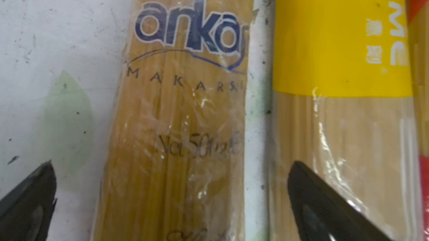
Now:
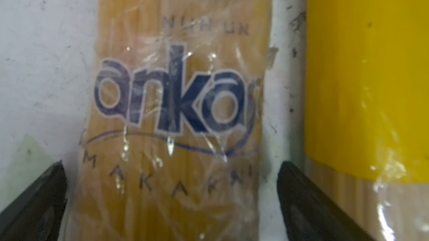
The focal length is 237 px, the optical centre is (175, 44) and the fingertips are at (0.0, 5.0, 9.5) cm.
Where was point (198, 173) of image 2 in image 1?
[211, 78]
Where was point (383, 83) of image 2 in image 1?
[323, 34]
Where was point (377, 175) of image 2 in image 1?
[319, 92]
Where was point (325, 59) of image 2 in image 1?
[287, 22]
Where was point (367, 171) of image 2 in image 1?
[313, 91]
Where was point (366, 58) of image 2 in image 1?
[313, 17]
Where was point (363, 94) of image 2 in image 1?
[311, 42]
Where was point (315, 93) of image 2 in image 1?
[281, 44]
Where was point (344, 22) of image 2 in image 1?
out of view
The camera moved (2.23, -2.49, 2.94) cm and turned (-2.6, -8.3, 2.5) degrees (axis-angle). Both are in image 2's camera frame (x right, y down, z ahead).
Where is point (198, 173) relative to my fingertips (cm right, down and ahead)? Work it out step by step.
Same point in image 1: (211, 78)
Lens distortion: small
Without the rotation = (211, 78) rotated by (2.6, 8.3, -2.5) degrees = (248, 66)
Shift in y = 66 - 173 = -107 px
Pixels from centre = 66 - 44 = 22 px
Depth = (focal length * move down - pixels from centre * move ahead) / shift = (237 * (-2.49) - 22 * 2.94) / (-107) = (-590.13 - 64.68) / (-107) = -654.81 / (-107) = 6.1 cm
Right of the camera: about 0.6 cm
Down from the camera: about 3.1 cm
Offset = (right, down, depth) - fingertips = (0.6, 3.1, 6.1) - (0.0, 5.0, 9.5) = (0.6, -1.9, -3.4) cm
Would closing now pinch that exact spot? no
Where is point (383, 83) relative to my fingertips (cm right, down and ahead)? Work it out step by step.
Same point in image 1: (323, 34)
Lens distortion: small
Without the rotation = (323, 34) rotated by (2.6, 8.3, -2.5) degrees = (376, 13)
Shift in y = 13 - 83 = -70 px
Pixels from centre = 13 - 44 = -31 px
Depth = (focal length * move down - pixels from centre * move ahead) / shift = (237 * (-2.49) - (-31) * 2.94) / (-70) = (-590.13 - (-91.14)) / (-70) = -498.99 / (-70) = 7.1 cm
Right of the camera = (x - centre x) * depth / focal length = (383 - 175) * 7.1 / 237 = 6.2 cm
Down from the camera = (y - centre y) * depth / focal length = (83 - 44) * 7.1 / 237 = 1.2 cm
Offset = (right, down, depth) - fingertips = (6.2, 1.2, 7.1) - (0.0, 5.0, 9.5) = (6.2, -3.8, -2.4) cm
Would closing now pinch that exact spot? no
